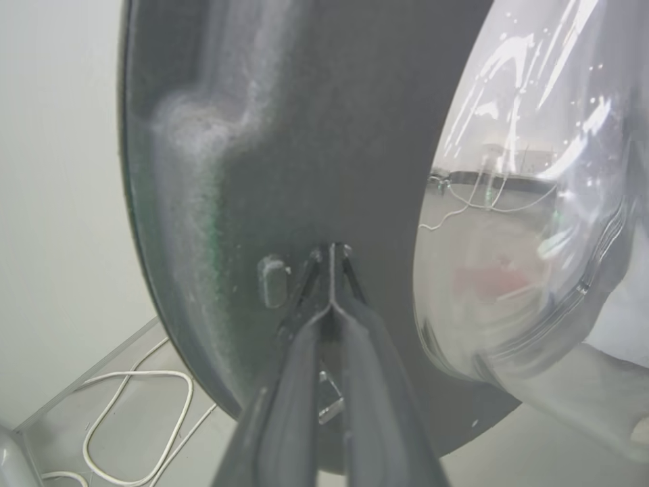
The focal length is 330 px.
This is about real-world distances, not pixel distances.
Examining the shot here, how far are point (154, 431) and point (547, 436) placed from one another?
73.2 cm

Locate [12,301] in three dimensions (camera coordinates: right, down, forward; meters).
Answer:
(-0.625, 0.116, 0.663)

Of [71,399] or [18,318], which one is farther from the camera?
[71,399]

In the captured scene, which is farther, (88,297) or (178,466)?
(88,297)

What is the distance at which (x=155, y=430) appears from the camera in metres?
0.690

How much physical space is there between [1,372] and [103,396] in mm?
208

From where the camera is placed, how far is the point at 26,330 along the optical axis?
0.679 m

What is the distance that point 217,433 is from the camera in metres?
0.647

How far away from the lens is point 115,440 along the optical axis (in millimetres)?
692

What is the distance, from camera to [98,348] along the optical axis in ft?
2.629

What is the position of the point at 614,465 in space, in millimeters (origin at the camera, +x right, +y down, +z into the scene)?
(431, 331, 459)

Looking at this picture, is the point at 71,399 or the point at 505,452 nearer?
the point at 505,452

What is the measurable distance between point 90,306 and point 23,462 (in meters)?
0.318

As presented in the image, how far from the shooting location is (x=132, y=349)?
35.00 inches

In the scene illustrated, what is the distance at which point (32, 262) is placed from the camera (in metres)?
0.677

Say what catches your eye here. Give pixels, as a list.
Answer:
- washing machine door (286, 135)
- glass bowl (584, 203)

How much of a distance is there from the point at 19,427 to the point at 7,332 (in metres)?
0.237

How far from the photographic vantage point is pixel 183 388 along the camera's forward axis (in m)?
0.758
